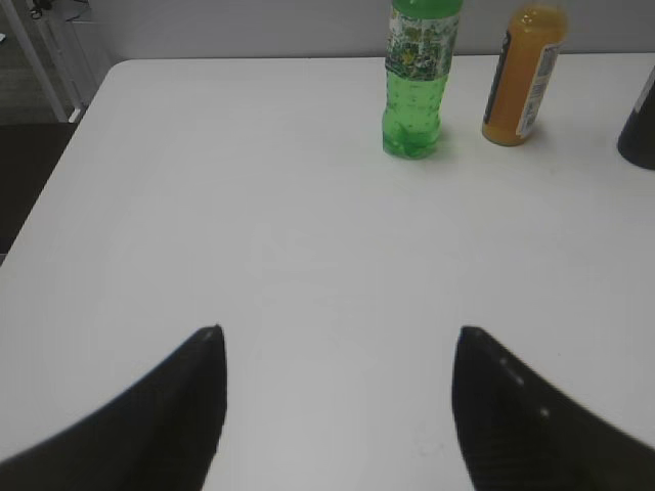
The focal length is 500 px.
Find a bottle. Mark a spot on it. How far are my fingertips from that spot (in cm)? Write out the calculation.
Where the fingertips would meet: pixel (339, 366), depth ≈ 12.0 cm
Bottle: pixel (424, 26), depth ≈ 44.3 cm
Ahead = object depth − fingertip depth = 44.3 − 12.0 = 32.3 cm
Right of the fingertips ≈ 8.0 cm
Down from the fingertips ≈ -21.2 cm
Straight-line distance = √(ahead² + right² + down²) = √(32.3² + 8.0² + (-21.2)²) = 39.5 cm
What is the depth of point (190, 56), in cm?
68.9
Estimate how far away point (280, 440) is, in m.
0.343
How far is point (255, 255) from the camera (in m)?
0.454
